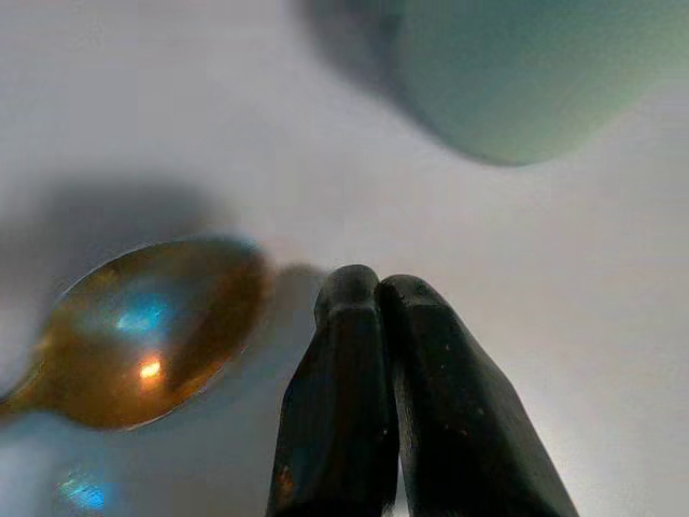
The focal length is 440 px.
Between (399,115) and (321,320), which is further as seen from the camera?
(399,115)

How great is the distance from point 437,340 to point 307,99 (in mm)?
92

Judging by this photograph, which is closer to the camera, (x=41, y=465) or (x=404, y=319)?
(x=404, y=319)

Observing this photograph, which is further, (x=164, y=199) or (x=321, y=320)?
(x=164, y=199)

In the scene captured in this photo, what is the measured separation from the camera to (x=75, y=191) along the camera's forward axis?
0.115m

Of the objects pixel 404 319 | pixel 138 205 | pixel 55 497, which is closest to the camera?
pixel 404 319

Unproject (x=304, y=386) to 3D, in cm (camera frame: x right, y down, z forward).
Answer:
(-0.6, 2.0, 6.5)

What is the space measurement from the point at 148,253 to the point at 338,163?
0.058m

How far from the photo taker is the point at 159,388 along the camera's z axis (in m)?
0.097

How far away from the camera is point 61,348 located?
0.097 m

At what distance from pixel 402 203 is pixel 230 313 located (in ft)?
0.193

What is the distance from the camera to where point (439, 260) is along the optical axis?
12.6cm

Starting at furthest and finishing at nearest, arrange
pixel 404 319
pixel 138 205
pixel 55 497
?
pixel 138 205, pixel 55 497, pixel 404 319

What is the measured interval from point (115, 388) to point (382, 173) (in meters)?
0.089

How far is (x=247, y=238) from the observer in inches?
4.64

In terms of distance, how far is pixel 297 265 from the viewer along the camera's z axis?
0.118 meters

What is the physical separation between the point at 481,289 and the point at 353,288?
0.190 ft

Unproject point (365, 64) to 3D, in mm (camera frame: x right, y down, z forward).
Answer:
(7, -61, 139)

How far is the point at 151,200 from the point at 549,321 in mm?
116

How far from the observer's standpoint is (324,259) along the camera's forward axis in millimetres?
121

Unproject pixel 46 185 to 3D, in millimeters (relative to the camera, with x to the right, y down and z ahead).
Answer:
(-78, -18, 114)

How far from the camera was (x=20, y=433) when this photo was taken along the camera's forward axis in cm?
9.3

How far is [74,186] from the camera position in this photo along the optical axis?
115mm
